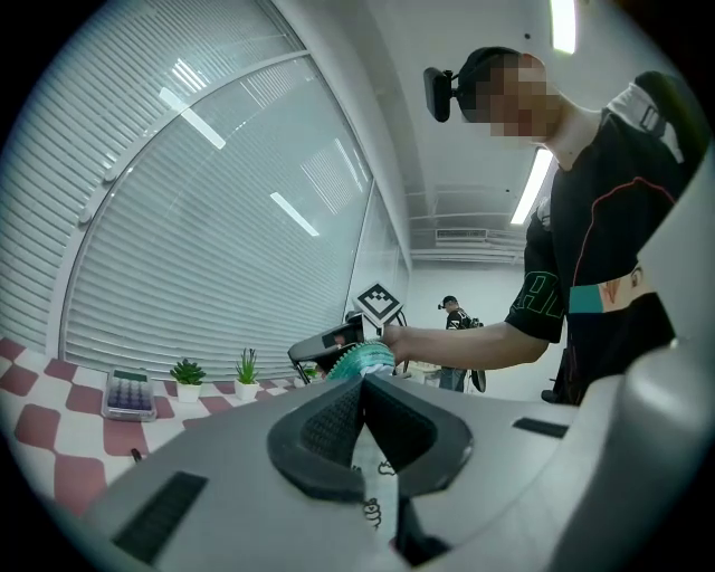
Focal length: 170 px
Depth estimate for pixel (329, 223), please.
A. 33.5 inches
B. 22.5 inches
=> A
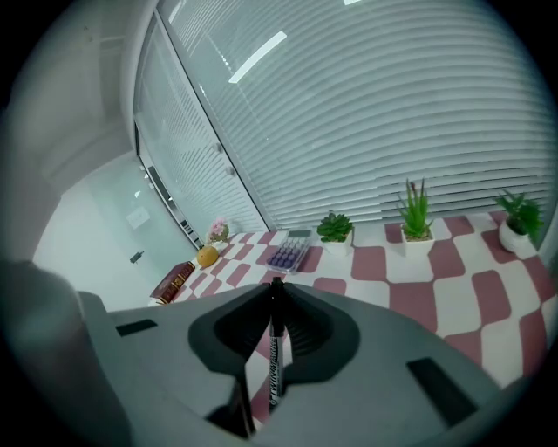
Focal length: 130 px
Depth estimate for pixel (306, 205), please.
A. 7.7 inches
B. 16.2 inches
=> B
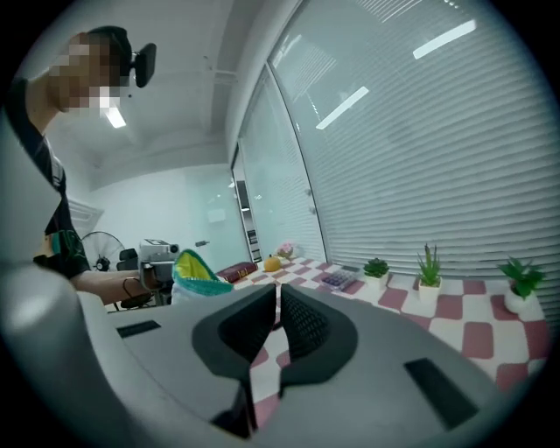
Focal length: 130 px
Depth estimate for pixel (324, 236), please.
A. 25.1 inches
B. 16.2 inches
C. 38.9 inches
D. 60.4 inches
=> A
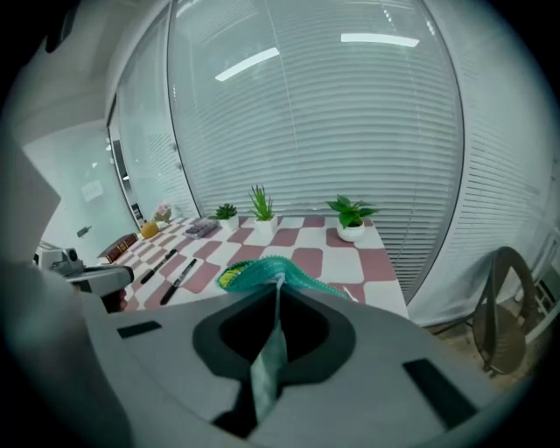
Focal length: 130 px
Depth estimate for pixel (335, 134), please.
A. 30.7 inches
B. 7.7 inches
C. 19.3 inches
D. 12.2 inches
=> D
